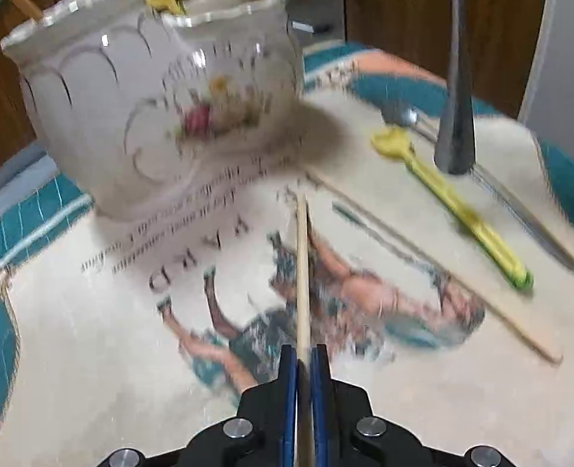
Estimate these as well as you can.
The camera's distance to pixel <304, 455> comes out to 10.2 centimeters.
Along the camera's viewing axis, pixel <161, 169> is 19.4 centimeters out.
Out of pixel <396, 46> and pixel <437, 343>, the one further from the camera is pixel <396, 46>.
From the viewpoint of this photo, pixel <368, 237> is 18.0 centimeters away.
